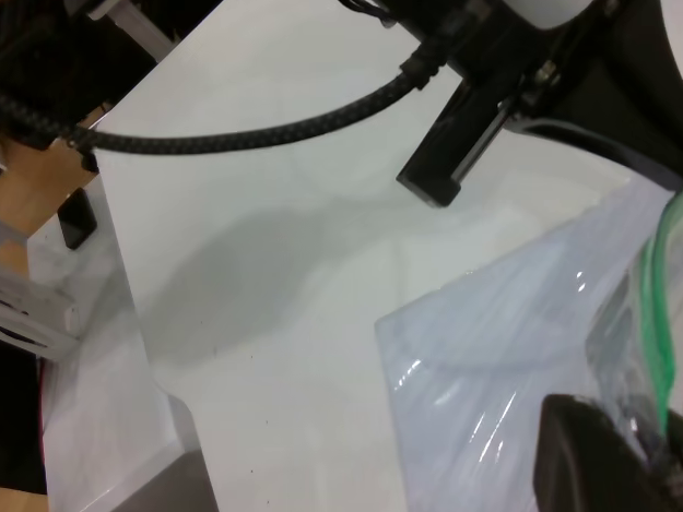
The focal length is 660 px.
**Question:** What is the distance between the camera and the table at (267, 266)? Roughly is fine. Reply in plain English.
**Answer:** The table at (267, 266) is at a depth of 51 cm.

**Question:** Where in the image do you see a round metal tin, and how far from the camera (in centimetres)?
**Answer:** I don't see a round metal tin.

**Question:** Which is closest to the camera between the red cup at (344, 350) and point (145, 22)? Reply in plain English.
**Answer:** I don't see the red cup anywhere in the frame.

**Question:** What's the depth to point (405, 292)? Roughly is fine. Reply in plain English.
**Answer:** Point (405, 292) sits 42 cm from the camera.

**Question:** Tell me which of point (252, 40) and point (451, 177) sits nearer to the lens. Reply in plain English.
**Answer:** Of point (252, 40) and point (451, 177), the lower depth value goes to point (451, 177).

